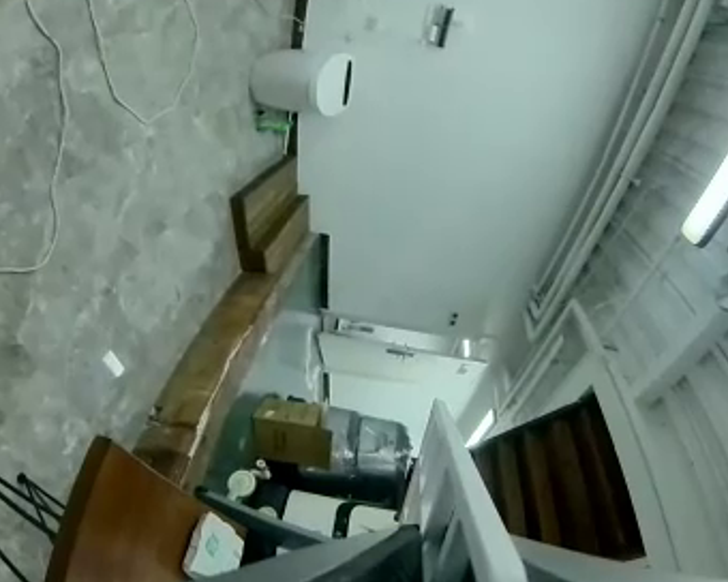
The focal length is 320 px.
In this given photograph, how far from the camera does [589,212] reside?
246.6cm

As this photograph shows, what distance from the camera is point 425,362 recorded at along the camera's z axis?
3802 millimetres

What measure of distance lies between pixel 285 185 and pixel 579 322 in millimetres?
2653

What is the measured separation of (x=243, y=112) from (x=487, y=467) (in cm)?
335.8

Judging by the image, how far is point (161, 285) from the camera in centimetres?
148.8

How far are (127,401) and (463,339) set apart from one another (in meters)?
3.43

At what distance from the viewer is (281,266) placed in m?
2.54

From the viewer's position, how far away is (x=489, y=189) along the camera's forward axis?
271.5 centimetres

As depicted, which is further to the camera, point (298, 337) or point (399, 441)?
point (298, 337)

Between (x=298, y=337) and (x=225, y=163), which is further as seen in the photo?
(x=298, y=337)

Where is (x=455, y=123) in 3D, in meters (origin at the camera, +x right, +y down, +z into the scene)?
(0.662, -1.354, 2.469)

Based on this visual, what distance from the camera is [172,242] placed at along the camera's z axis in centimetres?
154.3

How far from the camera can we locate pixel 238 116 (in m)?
1.94

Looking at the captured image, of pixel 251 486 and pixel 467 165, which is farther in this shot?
pixel 467 165

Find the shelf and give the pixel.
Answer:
[463,540]

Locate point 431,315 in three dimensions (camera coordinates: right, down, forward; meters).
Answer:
(0.766, 0.268, 3.661)

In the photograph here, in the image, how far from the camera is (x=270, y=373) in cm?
233.1

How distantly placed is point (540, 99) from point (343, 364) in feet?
11.54
